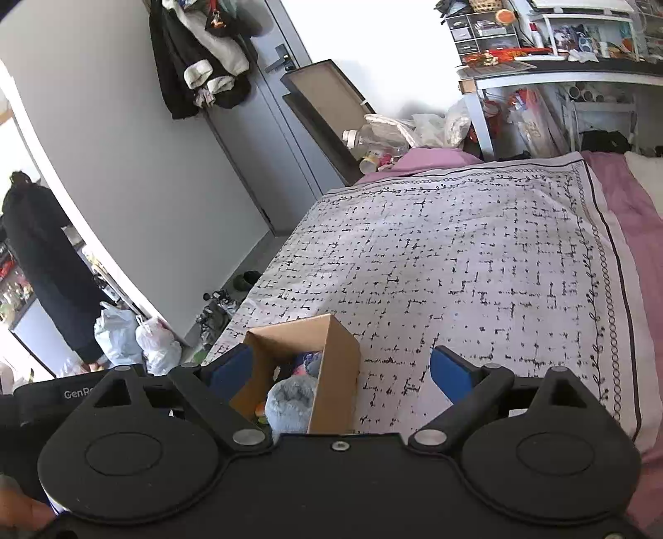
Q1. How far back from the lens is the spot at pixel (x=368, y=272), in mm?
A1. 589 mm.

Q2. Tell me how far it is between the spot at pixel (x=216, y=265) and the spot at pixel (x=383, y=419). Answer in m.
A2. 1.519 m.

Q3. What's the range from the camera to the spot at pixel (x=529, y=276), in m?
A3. 0.402 m.

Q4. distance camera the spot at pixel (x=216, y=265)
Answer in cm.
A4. 165.0 cm.

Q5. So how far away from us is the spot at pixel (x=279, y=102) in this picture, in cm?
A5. 132.8 cm.

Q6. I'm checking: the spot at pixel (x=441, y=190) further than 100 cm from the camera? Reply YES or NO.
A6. NO.

